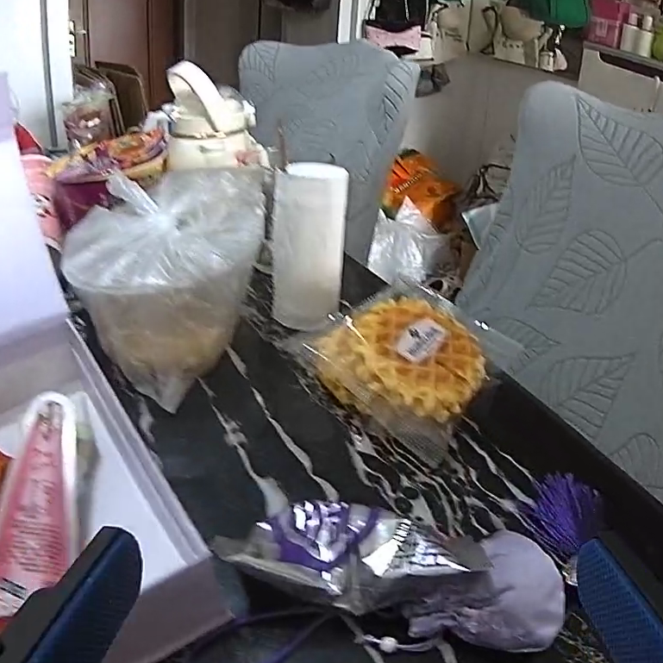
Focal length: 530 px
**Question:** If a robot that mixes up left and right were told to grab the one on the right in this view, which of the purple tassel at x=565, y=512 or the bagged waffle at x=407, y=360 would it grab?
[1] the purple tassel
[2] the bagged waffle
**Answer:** 2

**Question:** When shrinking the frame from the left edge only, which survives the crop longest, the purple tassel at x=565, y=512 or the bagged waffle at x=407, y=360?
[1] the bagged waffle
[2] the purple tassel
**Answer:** 2

